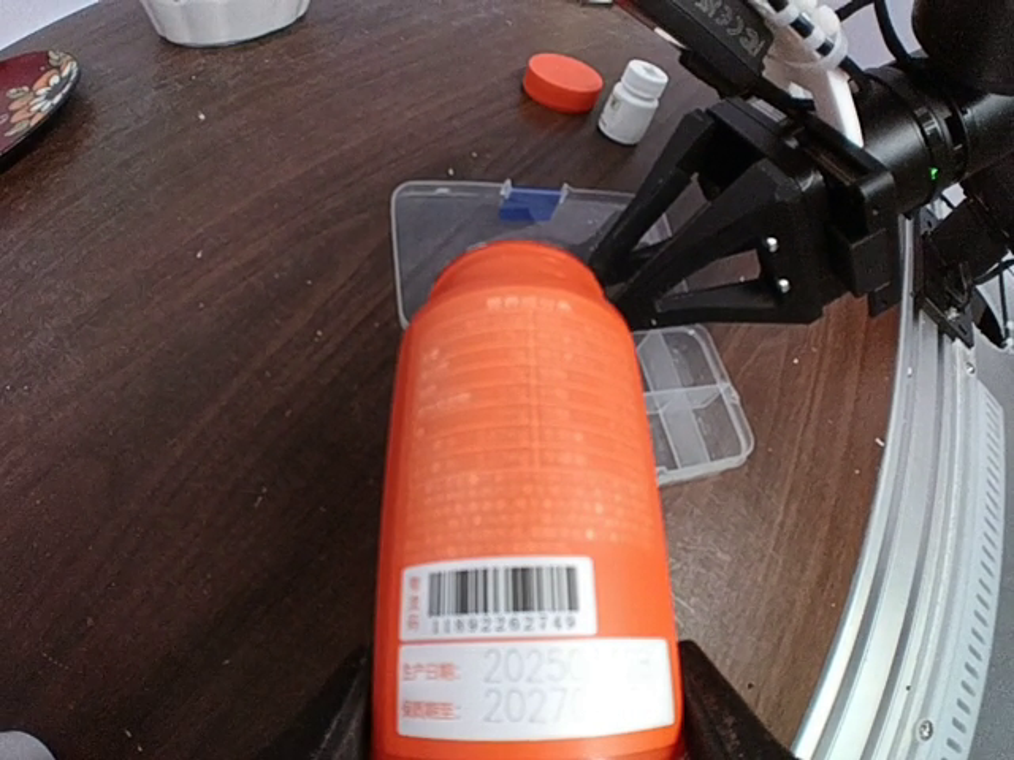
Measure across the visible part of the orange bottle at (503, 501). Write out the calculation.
Actual size ≈ 4.5 cm
Edge pixels: (385, 501), (658, 501)
Size in the image = 658 − 385 = 273 px
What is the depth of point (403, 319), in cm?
20.5
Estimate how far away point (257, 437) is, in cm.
16.9
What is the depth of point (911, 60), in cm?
14.2
